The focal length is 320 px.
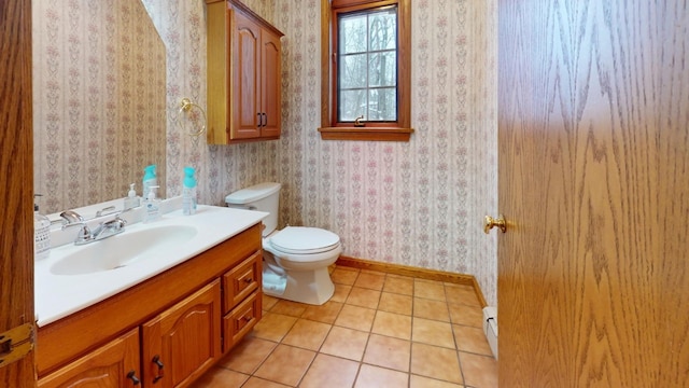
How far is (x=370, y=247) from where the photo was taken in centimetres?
264

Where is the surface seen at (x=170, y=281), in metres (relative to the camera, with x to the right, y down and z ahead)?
(-0.60, 0.31, 1.10)

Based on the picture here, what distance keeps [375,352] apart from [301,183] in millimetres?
1556

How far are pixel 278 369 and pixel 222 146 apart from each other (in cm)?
144

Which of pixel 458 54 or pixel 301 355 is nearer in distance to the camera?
pixel 301 355

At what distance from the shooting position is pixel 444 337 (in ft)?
5.83

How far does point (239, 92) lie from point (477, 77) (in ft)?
5.29

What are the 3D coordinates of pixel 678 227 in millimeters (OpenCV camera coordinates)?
(320, 32, 303)

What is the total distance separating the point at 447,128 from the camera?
2.35 m

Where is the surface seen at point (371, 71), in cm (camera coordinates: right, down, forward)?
(22, -99, 257)

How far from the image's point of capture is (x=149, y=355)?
1.02 metres

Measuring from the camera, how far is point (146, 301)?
1.01 meters

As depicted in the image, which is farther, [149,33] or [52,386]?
[149,33]

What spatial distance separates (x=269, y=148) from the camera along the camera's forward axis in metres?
2.78

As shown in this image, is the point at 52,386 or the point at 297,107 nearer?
the point at 52,386

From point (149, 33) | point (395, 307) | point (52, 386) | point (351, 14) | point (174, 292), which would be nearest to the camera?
point (52, 386)

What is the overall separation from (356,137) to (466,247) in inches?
47.6

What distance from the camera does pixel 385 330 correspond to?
72.7 inches

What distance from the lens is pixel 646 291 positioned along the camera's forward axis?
13.5 inches

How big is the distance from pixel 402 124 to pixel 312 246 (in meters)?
1.18

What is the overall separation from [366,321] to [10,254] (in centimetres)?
182

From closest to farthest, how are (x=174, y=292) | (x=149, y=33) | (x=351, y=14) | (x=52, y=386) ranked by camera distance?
(x=52, y=386) → (x=174, y=292) → (x=149, y=33) → (x=351, y=14)

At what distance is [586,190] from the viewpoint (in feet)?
1.50
